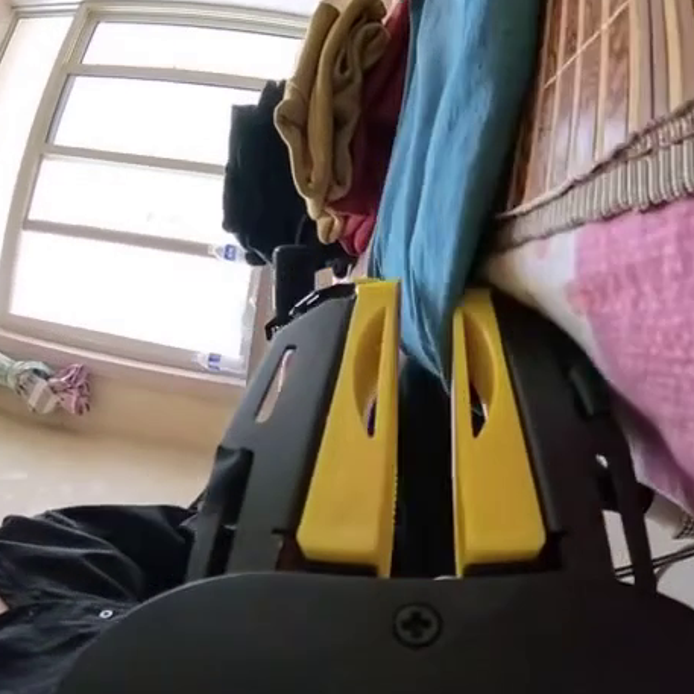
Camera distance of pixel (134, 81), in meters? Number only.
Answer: 1.750
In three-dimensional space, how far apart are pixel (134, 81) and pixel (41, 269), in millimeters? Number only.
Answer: 1034
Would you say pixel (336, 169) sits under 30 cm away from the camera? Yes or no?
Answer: No.
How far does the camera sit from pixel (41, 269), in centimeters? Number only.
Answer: 183.2
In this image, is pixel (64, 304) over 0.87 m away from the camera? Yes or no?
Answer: Yes.
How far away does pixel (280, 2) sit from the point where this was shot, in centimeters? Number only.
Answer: 160.4
